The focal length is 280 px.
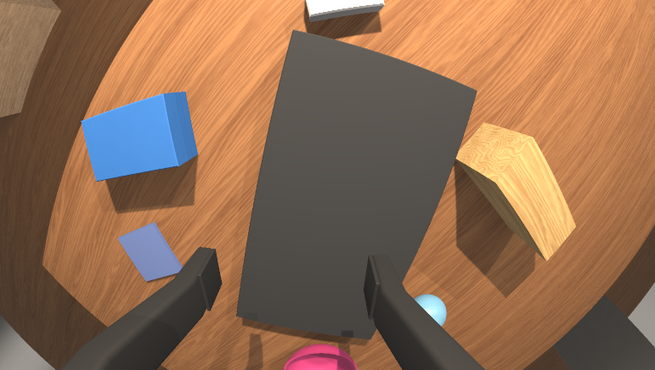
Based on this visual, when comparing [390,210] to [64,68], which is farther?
[64,68]

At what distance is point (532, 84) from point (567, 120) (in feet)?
0.219

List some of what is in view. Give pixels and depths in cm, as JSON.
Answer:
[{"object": "bowl", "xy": [320, 366], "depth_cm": 30.4}, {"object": "tile", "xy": [150, 252], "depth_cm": 24.1}, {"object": "block", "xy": [343, 0], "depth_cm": 16.3}, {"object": "box", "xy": [345, 182], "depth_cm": 19.9}]

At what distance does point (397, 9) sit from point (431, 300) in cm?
25.9

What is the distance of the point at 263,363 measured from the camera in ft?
1.008

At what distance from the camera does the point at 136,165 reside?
0.579 feet

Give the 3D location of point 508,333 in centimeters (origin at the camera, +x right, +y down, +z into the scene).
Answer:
(26.7, 21.7, 31.7)

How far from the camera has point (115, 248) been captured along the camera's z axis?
24.4cm

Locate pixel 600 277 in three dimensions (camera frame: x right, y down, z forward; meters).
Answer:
(0.468, 0.159, 0.304)

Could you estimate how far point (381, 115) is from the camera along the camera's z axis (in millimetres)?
184

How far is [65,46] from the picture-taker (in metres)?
0.829

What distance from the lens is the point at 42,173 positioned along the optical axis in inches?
40.73

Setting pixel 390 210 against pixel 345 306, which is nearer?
pixel 390 210

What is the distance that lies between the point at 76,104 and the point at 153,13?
1.331 m

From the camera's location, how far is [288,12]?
0.593ft

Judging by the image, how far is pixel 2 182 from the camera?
1026mm

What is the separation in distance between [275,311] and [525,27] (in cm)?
34.8

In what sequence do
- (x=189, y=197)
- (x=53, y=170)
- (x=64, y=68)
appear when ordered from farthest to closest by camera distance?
(x=53, y=170), (x=64, y=68), (x=189, y=197)
